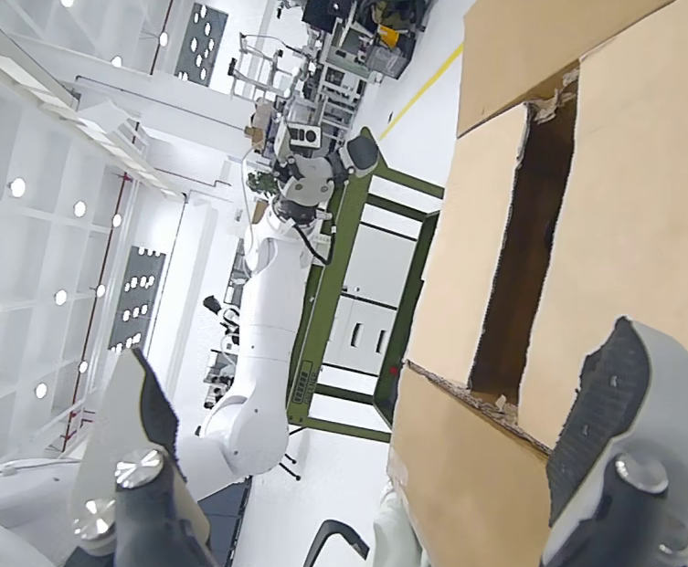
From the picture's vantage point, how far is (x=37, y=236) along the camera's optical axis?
5.822 metres

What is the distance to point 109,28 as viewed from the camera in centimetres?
602.6

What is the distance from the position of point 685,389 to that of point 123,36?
7.492 m

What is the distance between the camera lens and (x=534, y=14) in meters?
0.310

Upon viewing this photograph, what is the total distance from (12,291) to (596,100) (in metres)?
6.803

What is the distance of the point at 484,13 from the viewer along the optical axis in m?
0.391

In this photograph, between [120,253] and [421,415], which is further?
[120,253]

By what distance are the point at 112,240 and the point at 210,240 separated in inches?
60.36

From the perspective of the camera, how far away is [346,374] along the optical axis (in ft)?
6.880

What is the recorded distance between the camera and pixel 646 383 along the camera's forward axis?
7.5 cm

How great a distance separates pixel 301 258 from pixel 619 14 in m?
0.525

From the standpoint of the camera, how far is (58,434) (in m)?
6.505

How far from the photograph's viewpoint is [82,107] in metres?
5.665

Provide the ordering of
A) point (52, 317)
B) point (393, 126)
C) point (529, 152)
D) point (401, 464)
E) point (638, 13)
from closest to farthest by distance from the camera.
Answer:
point (638, 13)
point (529, 152)
point (401, 464)
point (393, 126)
point (52, 317)

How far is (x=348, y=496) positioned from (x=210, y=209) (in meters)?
5.303

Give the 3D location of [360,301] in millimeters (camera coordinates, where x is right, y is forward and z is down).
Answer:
(59, 2043, 85)

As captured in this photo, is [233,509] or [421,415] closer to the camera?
[421,415]

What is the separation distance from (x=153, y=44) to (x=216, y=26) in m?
0.897

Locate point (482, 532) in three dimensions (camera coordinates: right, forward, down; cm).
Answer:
(8.3, 24.9, 15.4)

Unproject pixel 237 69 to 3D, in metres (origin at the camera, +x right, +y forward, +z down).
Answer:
(-1.504, 6.383, -2.945)

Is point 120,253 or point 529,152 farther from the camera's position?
point 120,253

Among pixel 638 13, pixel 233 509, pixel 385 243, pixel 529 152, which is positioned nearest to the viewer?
pixel 638 13

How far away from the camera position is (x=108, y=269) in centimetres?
703.7
